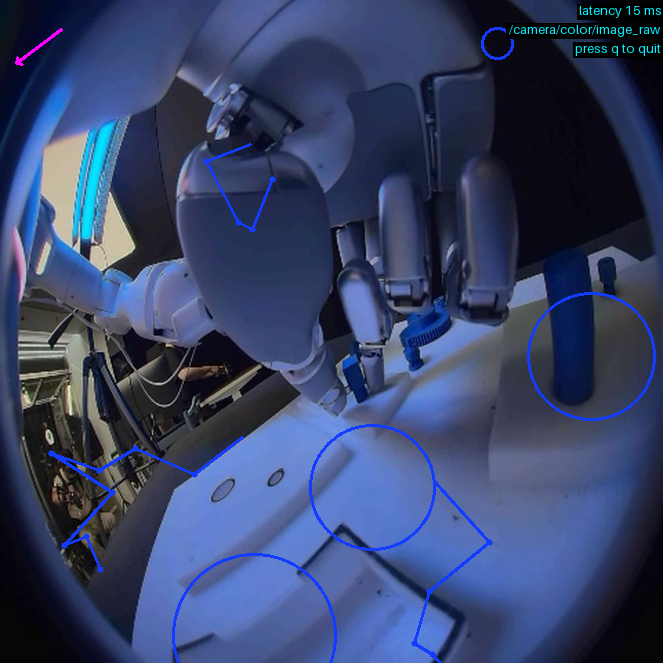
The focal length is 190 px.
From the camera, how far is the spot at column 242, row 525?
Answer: 6.9 cm
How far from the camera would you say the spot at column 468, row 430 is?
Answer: 6.8 cm
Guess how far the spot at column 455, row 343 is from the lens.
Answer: 14.6 cm
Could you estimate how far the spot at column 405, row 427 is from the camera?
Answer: 9.7 cm
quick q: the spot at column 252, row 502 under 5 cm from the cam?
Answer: no
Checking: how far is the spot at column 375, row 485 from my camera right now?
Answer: 7.3 cm
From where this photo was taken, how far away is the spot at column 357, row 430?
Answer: 11.4 cm
